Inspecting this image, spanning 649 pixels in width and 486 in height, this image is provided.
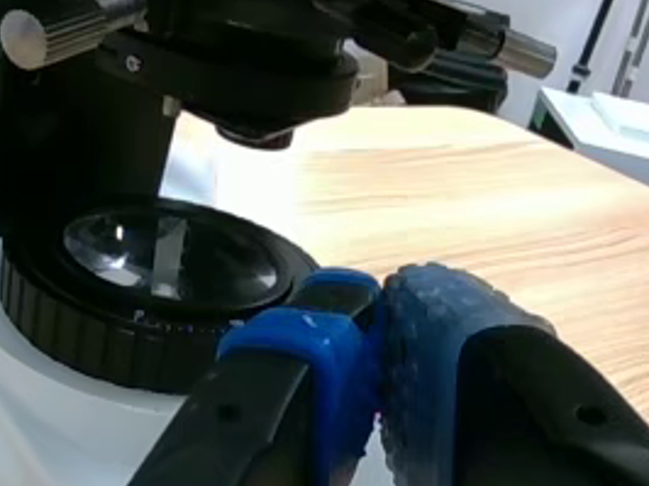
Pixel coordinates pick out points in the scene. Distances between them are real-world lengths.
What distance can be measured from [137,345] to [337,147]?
44.2cm

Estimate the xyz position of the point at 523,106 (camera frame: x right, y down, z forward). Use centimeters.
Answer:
(48.5, -33.0, 239.7)

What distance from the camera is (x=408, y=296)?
121 millimetres

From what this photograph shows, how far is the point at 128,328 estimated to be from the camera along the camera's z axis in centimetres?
16.0

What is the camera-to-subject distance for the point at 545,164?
2.228ft

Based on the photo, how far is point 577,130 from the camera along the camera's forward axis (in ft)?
5.91

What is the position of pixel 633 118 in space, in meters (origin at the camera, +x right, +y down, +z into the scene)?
(0.647, -0.258, 2.057)

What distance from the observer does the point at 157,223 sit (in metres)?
0.20

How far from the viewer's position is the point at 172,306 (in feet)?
0.55

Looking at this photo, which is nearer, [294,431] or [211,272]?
[294,431]

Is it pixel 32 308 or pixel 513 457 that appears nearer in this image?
pixel 513 457

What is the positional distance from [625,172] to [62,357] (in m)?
1.70

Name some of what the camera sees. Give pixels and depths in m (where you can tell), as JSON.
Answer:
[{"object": "silver lever", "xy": [79, 25]}, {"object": "lamp lens", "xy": [150, 262], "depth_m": 0.181}, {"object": "dark diaphragm", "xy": [242, 59], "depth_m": 0.165}]

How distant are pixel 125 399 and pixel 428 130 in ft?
1.80

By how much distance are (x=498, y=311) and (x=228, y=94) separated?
0.07m

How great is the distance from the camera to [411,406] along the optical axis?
4.64 inches

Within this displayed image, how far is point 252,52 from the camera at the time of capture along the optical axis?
0.543 feet

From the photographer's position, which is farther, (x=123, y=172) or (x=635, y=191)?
(x=635, y=191)
